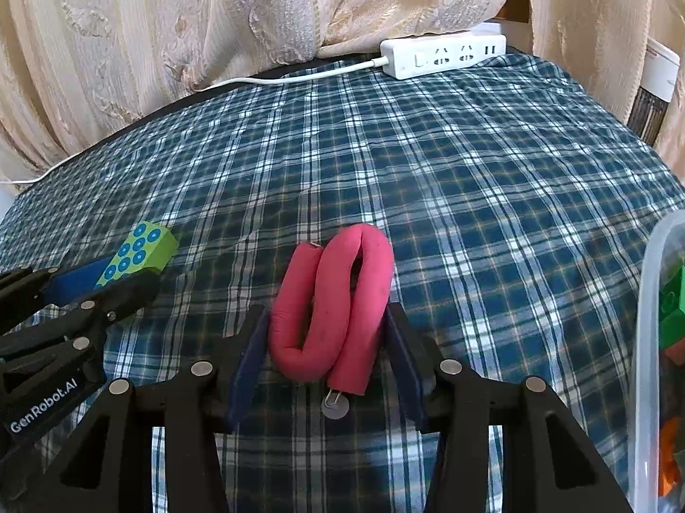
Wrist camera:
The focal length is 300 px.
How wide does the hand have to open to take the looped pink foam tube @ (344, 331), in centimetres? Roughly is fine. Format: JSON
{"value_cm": 4}
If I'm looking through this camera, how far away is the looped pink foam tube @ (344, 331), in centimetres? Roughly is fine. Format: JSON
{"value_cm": 11}
